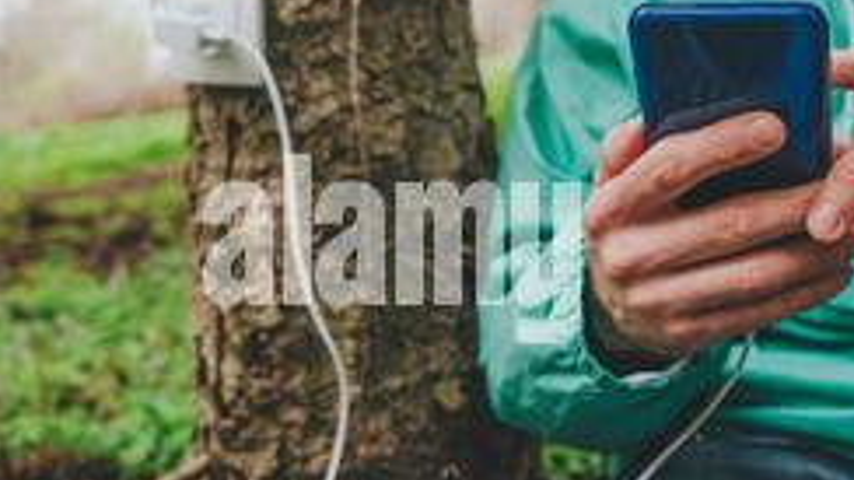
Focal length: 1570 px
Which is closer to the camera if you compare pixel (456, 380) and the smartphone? smartphone
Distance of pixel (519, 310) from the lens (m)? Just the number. 0.808
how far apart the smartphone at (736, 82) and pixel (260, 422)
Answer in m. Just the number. 0.407
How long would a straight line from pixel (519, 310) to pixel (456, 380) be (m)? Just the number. 0.155
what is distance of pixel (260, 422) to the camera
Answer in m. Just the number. 0.947
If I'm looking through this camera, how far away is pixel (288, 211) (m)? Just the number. 0.906
